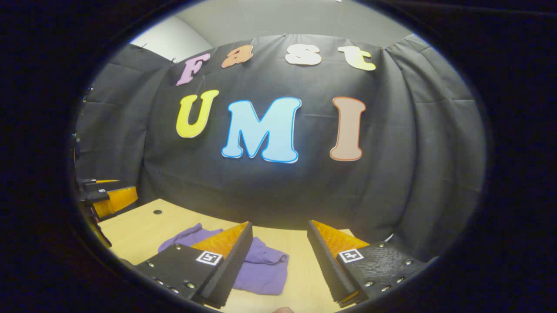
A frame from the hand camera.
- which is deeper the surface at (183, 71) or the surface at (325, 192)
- The surface at (183, 71) lies farther out.
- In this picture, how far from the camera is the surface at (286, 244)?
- I'd say 46.7 centimetres.
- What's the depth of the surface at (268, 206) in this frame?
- It's 59.1 centimetres away.
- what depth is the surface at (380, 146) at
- About 49.4 centimetres.
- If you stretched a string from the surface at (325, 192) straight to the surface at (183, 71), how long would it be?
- Around 132.2 centimetres.
